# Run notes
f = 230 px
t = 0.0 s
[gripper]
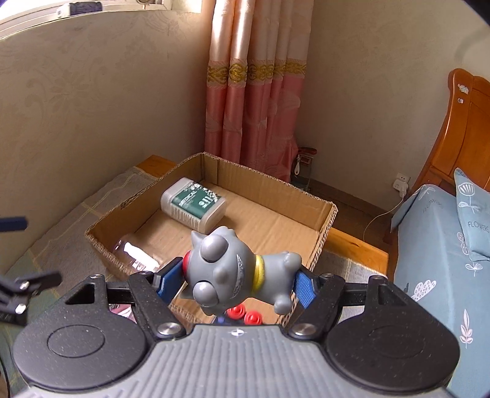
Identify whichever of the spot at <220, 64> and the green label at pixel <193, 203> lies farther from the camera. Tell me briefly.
The spot at <220, 64> is further away.
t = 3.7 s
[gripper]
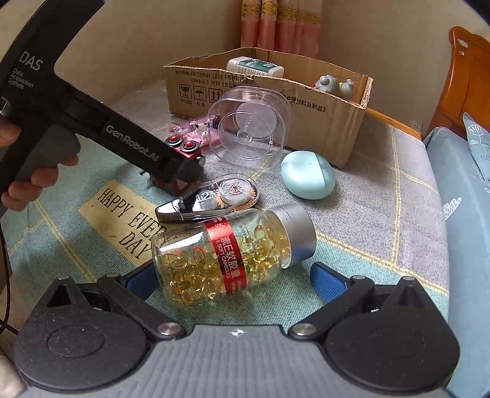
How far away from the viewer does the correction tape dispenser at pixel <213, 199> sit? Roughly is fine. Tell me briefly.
18 centimeters.
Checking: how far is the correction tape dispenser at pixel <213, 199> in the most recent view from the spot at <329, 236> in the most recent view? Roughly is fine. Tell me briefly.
approx 10 centimeters
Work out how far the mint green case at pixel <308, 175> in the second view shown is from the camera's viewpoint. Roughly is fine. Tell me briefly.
About 19 centimeters.
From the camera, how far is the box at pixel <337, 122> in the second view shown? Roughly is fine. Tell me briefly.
About 19 centimeters from the camera.
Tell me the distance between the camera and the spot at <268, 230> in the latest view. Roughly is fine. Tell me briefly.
About 13 centimeters from the camera.
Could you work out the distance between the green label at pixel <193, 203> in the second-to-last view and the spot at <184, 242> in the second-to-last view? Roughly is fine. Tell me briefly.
Roughly 6 centimeters in a straight line.
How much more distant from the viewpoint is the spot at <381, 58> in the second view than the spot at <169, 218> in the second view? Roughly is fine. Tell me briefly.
Looks like 66 centimeters.
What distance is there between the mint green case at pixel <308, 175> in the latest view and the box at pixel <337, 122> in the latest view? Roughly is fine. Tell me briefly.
7 centimeters or so.
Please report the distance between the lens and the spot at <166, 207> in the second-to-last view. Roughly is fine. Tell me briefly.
Somewhere near 33 centimeters.
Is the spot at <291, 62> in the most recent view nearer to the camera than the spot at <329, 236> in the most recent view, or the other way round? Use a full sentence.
Pretty sure it's the spot at <329, 236> in the most recent view.
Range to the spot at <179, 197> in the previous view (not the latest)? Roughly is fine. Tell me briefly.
About 33 centimeters.
